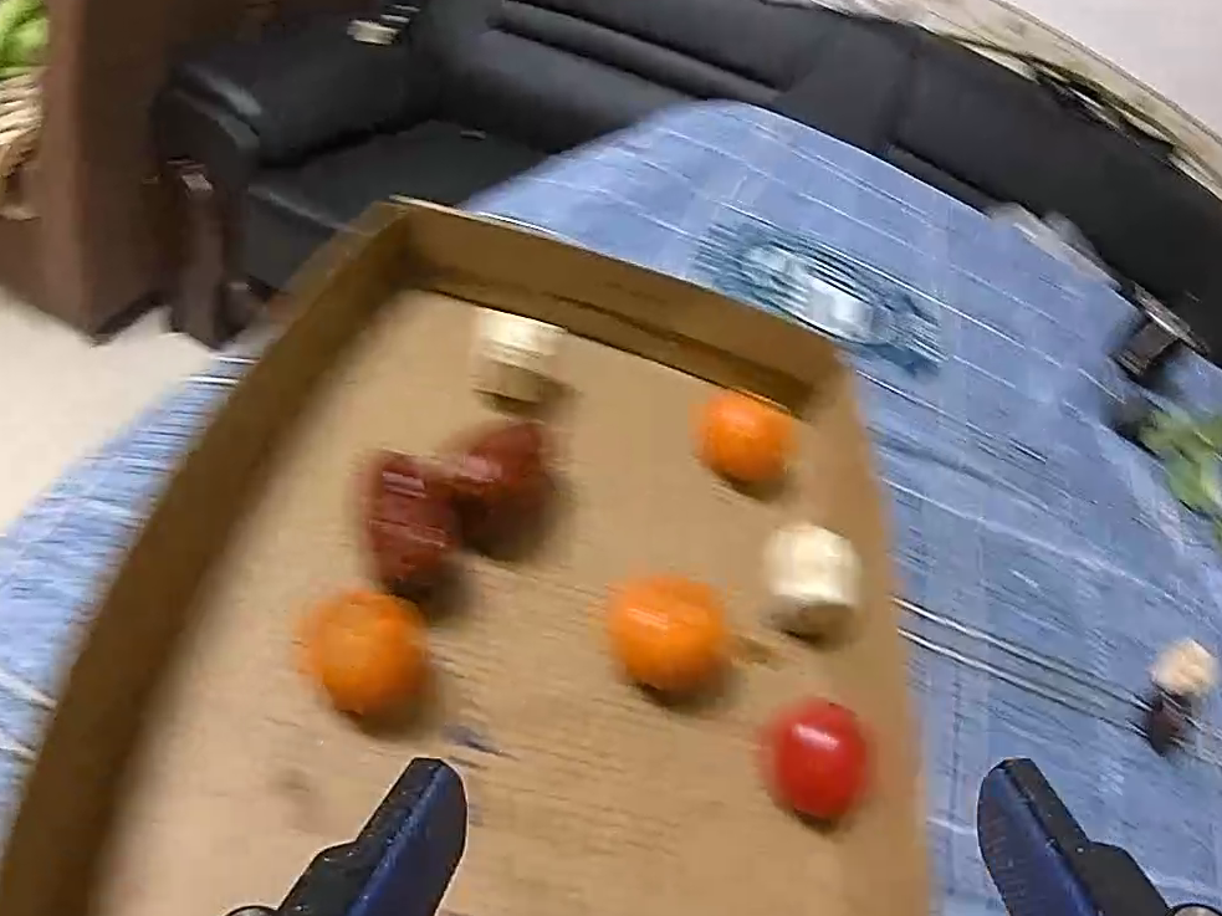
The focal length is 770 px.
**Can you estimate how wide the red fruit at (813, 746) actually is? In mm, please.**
Something like 28 mm.

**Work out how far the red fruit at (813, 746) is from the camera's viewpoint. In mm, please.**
Estimated at 198 mm.

